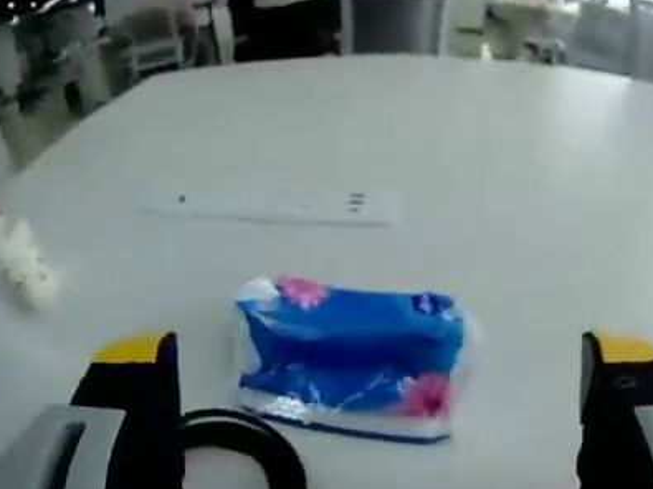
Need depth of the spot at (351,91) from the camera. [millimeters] Around 558 millimeters.
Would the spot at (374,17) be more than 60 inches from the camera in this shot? no
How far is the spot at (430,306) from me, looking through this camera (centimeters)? Close to 20.9 centimeters.
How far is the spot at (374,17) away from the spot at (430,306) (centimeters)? Approximately 123.4 centimeters.
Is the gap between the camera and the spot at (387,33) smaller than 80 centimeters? no
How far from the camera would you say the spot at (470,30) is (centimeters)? Estimated at 323.4 centimeters.
